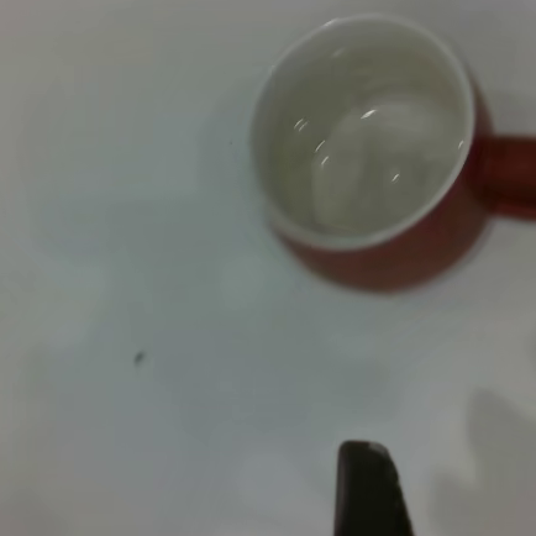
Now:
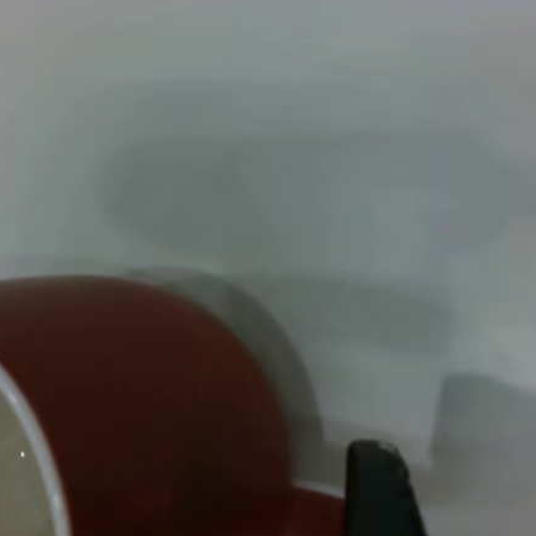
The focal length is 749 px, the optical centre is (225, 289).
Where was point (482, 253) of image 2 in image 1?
out of view
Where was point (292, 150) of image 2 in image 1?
[510, 6]
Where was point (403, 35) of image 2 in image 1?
out of view
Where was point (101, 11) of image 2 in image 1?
out of view
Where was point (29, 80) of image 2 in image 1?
out of view
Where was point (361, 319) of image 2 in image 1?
out of view
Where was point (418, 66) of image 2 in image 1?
out of view
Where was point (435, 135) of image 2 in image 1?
out of view
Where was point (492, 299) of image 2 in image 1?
out of view
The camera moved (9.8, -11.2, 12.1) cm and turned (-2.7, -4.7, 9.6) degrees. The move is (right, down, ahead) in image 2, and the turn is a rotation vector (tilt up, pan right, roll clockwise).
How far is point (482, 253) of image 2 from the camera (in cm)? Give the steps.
Match in image 1: out of view, so can't triangulate
Depth by eye: about 14.0 cm
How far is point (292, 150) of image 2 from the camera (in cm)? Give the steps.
Match in image 1: (510, 6)
Lens distortion: small
With the camera's turn undone = (510, 6) rotated by (2.7, 4.7, -9.6) degrees = (531, -97)
Disparity in y = -97 - 150 = -247 px
Pixels from centre = -97 - 289 = -386 px
Depth = (focal length * move down - pixels from centre * move ahead) / disparity = (749 * (-11.2) - (-386) * 12.1) / (-247) = (-8388.8 - (-4670.6)) / (-247) = -3718.2 / (-247) = 15.1 cm
